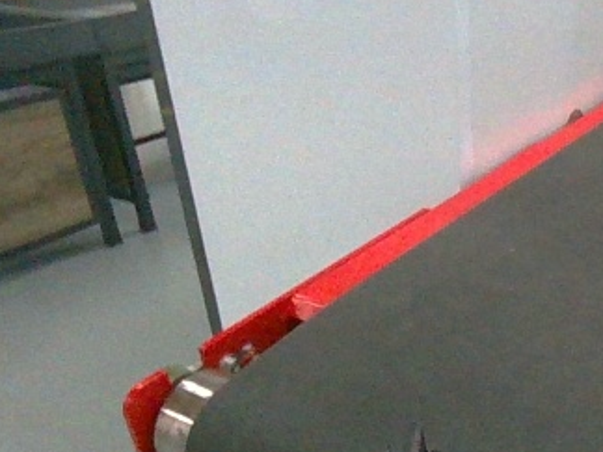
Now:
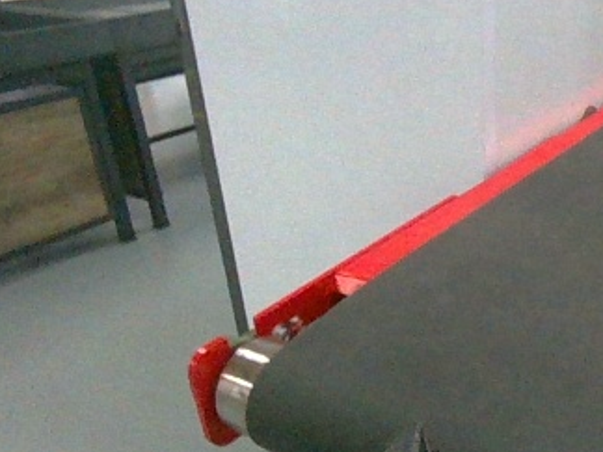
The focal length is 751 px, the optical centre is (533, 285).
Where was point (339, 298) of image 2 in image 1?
[295, 324]
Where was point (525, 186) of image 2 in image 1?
[503, 198]
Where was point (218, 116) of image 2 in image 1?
[189, 121]
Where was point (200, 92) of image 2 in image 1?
[168, 95]
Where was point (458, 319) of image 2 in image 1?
[421, 348]
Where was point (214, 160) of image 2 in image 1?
[185, 168]
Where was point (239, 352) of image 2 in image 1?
[182, 385]
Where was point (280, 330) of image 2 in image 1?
[228, 360]
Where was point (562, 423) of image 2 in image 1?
out of view
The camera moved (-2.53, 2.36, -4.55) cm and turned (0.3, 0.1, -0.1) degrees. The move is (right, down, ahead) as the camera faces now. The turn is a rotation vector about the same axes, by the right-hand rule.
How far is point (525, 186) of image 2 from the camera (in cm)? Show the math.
In image 1: (503, 198)
Lens distortion: small
With the camera's turn undone = (503, 198) rotated by (-0.3, -0.1, 0.1) degrees = (502, 202)
Parallax in x = 502 - 525 = -23 px
Pixels from centre = 502 - 533 = -31 px
Depth = (focal length * move right - pixels from centre * move ahead) / parallax = (751 * (-2.53) - (-31) * (-4.55)) / (-23) = (-1900.03 - 141.05) / (-23) = -2041.08 / (-23) = 88.7 cm
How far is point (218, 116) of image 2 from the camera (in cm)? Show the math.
In image 1: (189, 121)
Lens distortion: small
With the camera's turn undone = (189, 121) rotated by (-0.3, -0.1, 0.1) degrees = (188, 124)
Parallax in x = 188 - 218 = -30 px
Pixels from centre = 188 - 533 = -345 px
Depth = (focal length * move right - pixels from centre * move ahead) / parallax = (751 * (-2.53) - (-345) * (-4.55)) / (-30) = (-1900.03 - 1569.75) / (-30) = -3469.78 / (-30) = 115.7 cm
